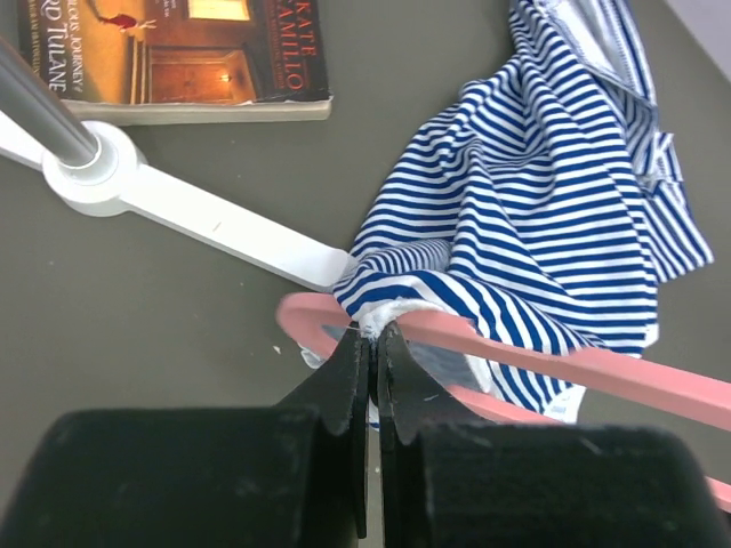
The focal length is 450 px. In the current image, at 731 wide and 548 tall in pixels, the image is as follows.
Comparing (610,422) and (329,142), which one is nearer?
(610,422)

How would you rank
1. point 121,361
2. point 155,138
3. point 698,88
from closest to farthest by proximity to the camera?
point 121,361, point 155,138, point 698,88

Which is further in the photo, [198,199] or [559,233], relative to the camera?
[559,233]

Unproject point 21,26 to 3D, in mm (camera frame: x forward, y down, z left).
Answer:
(281, -158, 223)

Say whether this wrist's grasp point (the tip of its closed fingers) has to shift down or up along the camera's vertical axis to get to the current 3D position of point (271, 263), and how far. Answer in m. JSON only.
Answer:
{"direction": "up", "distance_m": 0.027}

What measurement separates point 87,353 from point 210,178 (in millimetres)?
142

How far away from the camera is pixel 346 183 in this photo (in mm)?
343

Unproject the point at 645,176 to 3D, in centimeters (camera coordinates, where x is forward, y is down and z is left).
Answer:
(38.9, -8.7, -24.2)

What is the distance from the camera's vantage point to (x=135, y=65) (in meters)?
0.297

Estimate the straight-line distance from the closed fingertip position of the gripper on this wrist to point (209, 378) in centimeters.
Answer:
18.9

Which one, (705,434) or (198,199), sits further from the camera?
(705,434)

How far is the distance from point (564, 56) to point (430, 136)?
0.419 ft

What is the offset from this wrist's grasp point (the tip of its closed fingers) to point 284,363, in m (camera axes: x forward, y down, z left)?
(0.157, 0.042, 0.060)

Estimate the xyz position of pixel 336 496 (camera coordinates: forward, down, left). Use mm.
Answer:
(55, 28, 4)

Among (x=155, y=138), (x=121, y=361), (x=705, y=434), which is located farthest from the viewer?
(x=705, y=434)

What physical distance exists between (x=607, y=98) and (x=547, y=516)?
0.405m

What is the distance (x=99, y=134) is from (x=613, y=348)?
38.0cm

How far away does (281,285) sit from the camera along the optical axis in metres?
0.317

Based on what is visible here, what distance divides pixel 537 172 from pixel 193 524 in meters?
0.360

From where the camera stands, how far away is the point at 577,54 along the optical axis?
1.190 feet

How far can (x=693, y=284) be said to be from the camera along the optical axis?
39.0 centimetres

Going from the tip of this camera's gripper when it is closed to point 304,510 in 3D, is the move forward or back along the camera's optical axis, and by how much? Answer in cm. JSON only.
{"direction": "back", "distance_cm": 11.3}

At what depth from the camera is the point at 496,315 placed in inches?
6.84

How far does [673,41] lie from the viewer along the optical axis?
0.447m

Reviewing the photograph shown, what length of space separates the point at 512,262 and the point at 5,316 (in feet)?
1.086

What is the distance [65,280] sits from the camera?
11.41 inches

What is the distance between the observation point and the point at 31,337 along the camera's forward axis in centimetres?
27.9
